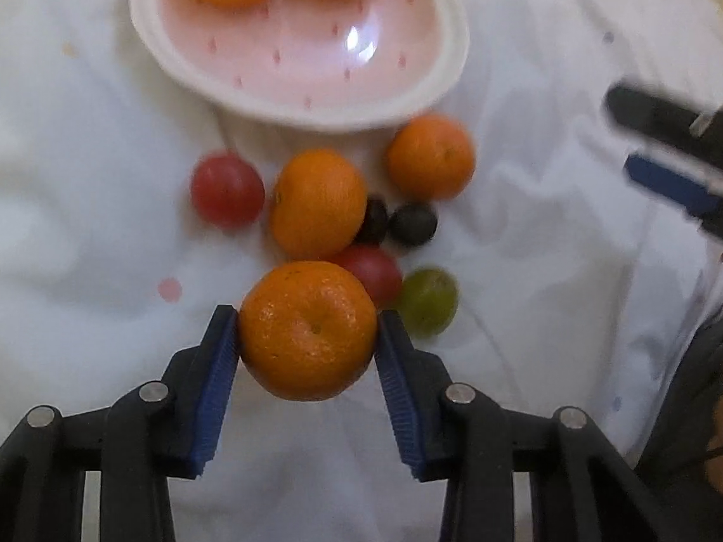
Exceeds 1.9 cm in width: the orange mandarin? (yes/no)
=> Yes.
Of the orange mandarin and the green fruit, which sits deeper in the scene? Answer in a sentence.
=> Of the pair the orange mandarin and the green fruit, the one farther out is the green fruit.
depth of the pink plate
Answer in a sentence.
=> As far as I can tell, the pink plate is 20.7 cm from the camera.
